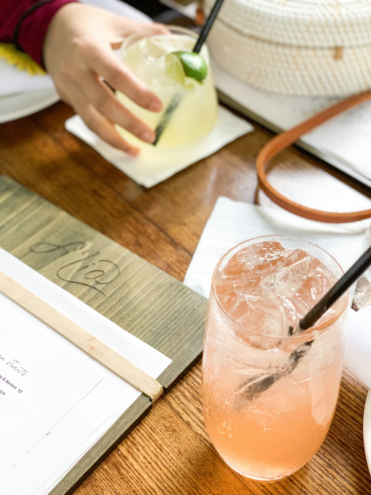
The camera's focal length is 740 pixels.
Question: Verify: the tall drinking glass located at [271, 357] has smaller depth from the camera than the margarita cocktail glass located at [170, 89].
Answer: Yes.

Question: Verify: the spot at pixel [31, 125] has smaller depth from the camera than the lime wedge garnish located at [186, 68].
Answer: No.

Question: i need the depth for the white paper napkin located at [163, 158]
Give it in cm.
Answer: 67.8

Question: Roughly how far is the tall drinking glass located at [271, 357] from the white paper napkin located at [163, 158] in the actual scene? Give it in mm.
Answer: 296

